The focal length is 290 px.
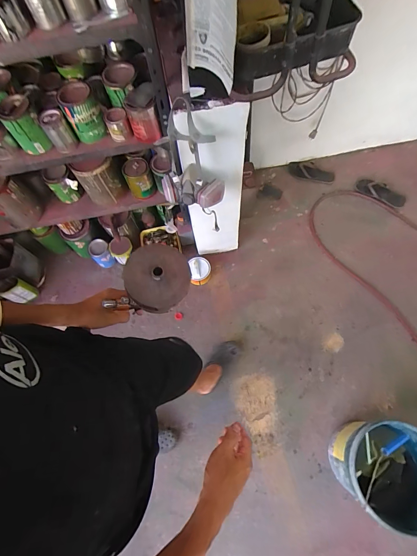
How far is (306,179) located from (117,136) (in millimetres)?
1190

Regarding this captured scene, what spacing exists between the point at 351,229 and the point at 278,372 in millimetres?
911

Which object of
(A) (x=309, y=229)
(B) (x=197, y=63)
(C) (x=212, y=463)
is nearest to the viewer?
(C) (x=212, y=463)

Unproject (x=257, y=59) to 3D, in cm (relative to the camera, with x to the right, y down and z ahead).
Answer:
(11.6, -51.6, 69.2)

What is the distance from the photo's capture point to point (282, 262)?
1594 millimetres

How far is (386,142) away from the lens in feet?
5.886

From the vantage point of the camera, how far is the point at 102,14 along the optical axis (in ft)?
2.459

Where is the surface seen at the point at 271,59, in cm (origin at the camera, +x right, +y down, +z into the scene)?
(14.8, -51.8, 69.4)

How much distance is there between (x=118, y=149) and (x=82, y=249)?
0.760m

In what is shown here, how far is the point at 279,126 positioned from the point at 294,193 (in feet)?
1.281

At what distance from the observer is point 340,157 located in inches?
70.09

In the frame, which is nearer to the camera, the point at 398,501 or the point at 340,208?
the point at 398,501

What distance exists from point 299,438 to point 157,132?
1.324 meters

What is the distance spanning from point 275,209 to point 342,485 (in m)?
1.356

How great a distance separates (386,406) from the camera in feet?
4.200

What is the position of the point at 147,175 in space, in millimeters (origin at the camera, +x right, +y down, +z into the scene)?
(-243, -412, 1172)

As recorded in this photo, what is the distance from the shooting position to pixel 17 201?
47.57 inches

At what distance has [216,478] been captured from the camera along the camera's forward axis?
45.4cm

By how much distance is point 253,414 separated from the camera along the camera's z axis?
1.310m

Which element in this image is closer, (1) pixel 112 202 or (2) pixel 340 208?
(1) pixel 112 202

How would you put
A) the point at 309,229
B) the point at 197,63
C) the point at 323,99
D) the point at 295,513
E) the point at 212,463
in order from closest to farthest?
the point at 212,463 < the point at 197,63 < the point at 295,513 < the point at 323,99 < the point at 309,229

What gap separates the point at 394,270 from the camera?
156.9cm

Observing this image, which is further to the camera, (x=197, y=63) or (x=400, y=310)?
(x=400, y=310)
